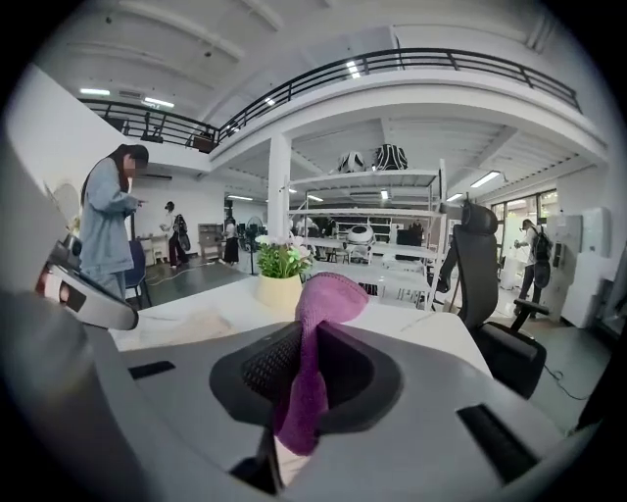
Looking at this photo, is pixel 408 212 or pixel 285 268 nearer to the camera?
pixel 285 268

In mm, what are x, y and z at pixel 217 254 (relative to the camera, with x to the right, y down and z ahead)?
(-3309, 204, 4672)

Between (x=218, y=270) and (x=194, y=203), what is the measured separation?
2.502 meters

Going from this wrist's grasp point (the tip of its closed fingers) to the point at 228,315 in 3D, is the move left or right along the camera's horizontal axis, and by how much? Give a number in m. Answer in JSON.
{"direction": "left", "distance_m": 0.189}

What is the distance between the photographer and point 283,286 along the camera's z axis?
35.2 cm

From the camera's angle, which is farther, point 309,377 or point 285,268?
point 285,268

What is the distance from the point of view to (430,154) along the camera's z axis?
2.144 meters

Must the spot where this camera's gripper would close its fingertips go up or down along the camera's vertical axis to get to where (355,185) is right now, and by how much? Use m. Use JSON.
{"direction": "up", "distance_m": 0.955}

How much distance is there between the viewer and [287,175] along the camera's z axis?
207.5 cm

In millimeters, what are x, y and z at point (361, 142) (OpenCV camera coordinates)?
(919, -2001, 2363)

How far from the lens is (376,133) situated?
2001mm

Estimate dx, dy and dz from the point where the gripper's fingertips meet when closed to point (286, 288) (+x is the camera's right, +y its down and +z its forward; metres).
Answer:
(-0.056, 0.046, 0.247)

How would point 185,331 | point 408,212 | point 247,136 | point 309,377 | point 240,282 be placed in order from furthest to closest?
point 247,136, point 408,212, point 240,282, point 185,331, point 309,377

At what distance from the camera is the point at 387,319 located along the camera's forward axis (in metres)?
0.300

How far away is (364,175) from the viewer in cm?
147.2

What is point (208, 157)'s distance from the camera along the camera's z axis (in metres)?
2.945

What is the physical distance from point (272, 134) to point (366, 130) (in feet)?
4.996

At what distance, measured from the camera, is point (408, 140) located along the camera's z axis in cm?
193.1

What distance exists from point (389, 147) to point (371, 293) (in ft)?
6.750

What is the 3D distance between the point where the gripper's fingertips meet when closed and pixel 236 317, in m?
0.276

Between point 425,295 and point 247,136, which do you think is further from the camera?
point 247,136

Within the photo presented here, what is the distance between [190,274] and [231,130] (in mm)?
3576

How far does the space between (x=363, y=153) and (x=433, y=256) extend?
8.385ft

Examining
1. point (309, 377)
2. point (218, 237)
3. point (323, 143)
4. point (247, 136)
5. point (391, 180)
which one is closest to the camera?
point (309, 377)

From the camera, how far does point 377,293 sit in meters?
2.199

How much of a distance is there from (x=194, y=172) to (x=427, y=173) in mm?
4881

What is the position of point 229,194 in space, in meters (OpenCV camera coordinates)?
(-2.885, -1.890, 4.608)
